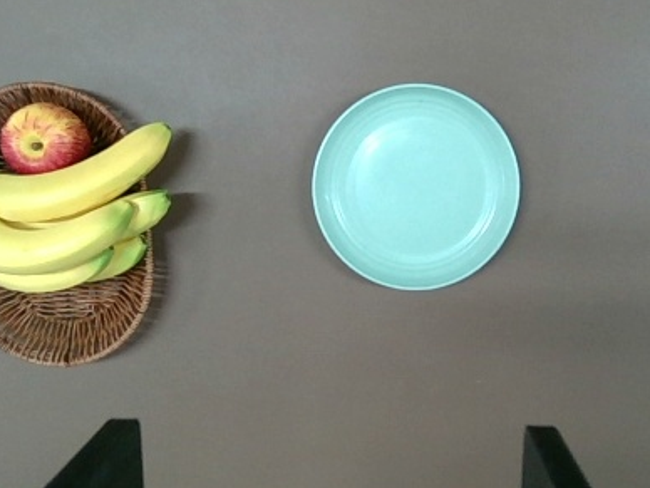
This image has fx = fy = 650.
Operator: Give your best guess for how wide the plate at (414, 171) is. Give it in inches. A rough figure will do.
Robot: 8in
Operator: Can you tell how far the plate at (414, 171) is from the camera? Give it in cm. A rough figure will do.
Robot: 64cm
